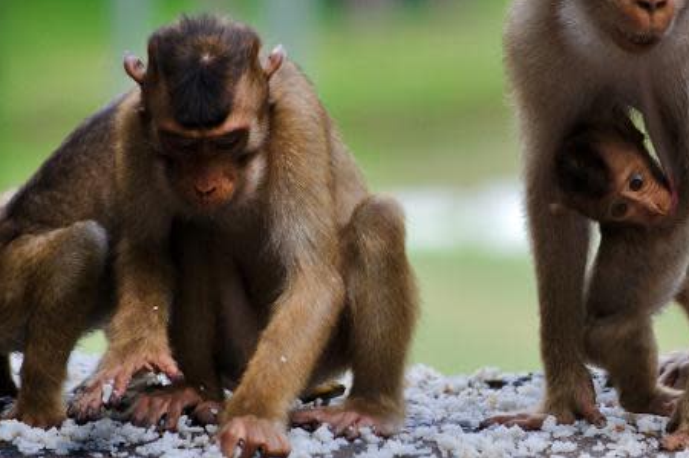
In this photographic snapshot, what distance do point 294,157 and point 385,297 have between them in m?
0.66

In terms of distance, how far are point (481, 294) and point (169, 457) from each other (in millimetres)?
13580

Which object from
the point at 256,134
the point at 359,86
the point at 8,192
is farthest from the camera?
the point at 359,86

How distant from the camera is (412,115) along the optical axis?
1245 inches

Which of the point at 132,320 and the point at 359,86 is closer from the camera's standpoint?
the point at 132,320

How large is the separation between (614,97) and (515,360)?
9.34 m

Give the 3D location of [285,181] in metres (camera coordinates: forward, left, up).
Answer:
(7.43, 0.23, 0.19)

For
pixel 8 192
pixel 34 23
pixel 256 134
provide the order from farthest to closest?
pixel 34 23 > pixel 8 192 > pixel 256 134

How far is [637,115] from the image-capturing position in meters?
7.86

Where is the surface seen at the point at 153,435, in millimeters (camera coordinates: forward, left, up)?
(7448, 741, -804)

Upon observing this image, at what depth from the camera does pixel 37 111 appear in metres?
33.9

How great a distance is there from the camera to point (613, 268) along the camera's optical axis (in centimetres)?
779

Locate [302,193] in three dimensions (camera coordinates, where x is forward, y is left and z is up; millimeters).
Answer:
(7438, 165, 138)

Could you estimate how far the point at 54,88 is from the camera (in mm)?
35620

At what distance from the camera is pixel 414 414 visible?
8252 mm

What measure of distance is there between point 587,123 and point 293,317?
1487 millimetres

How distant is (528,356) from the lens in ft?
56.9

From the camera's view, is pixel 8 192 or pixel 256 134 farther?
pixel 8 192

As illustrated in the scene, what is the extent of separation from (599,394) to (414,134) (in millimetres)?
22160

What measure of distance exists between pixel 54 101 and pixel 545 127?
90.0 ft

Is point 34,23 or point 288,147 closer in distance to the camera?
point 288,147

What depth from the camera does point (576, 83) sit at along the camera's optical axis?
25.0ft

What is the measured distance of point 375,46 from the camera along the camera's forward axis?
34128 millimetres
